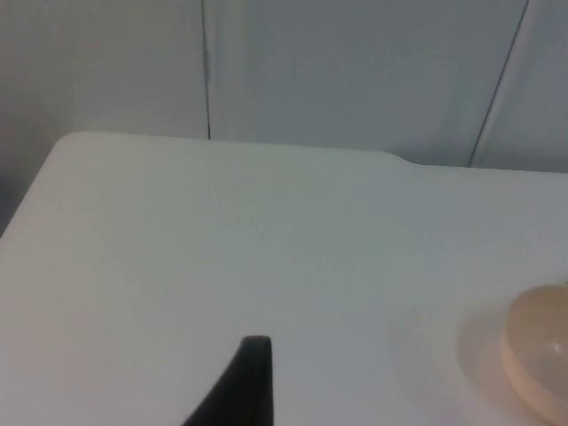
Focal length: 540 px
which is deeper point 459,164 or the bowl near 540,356 Point 459,164, I'd say.
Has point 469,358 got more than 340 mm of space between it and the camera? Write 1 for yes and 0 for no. 1
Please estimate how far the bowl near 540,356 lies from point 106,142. Roughly 615 mm in a straight line.
